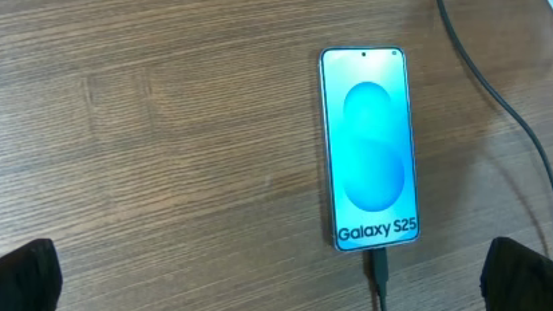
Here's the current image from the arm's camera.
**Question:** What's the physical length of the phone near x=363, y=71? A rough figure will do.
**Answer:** About 0.15 m

